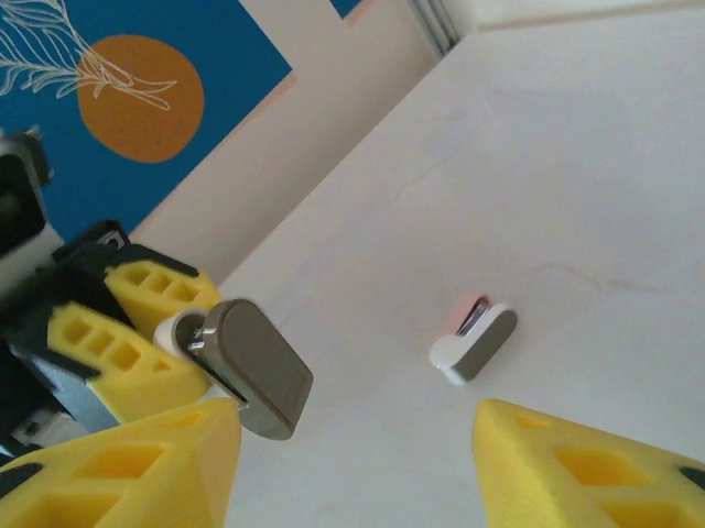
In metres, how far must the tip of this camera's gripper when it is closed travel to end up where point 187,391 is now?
0.097

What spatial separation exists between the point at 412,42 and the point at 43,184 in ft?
2.219

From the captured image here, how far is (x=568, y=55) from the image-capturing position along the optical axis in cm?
46.9

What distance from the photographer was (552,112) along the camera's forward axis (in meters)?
0.427

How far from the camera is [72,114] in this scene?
0.549m

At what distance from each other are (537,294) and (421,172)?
0.780ft

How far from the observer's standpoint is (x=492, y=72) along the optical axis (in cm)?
54.6

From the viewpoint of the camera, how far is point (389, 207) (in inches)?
19.69

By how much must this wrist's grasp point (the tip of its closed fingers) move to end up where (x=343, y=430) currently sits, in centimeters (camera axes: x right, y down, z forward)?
(-0.7, 9.9, 25.0)

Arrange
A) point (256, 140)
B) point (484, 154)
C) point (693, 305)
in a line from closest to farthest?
point (693, 305)
point (484, 154)
point (256, 140)

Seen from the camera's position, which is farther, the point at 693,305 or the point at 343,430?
the point at 343,430

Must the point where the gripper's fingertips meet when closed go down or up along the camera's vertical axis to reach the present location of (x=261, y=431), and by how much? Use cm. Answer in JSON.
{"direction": "down", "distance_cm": 3.4}

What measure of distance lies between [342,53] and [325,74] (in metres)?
0.041

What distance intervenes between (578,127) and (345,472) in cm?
35.9

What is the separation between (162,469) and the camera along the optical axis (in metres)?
0.063

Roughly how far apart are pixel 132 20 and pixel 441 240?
1.570ft

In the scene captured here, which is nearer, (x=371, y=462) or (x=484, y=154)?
(x=371, y=462)

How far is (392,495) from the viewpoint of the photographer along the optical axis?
0.939ft

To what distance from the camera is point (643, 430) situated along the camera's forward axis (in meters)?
0.225

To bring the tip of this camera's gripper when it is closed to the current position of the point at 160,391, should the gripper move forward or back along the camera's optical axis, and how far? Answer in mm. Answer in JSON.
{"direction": "forward", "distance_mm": 66}

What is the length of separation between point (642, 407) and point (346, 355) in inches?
9.03

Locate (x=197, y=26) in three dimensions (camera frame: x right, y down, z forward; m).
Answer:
(-0.205, -0.318, 0.575)

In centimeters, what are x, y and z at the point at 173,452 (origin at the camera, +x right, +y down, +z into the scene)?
(-2.8, 3.0, 6.7)

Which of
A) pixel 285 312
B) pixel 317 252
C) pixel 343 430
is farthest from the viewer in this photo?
pixel 317 252

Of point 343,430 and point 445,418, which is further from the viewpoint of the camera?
point 343,430

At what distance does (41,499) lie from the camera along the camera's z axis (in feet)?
0.186

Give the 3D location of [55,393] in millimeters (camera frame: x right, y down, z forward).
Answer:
(-117, 51, 169)
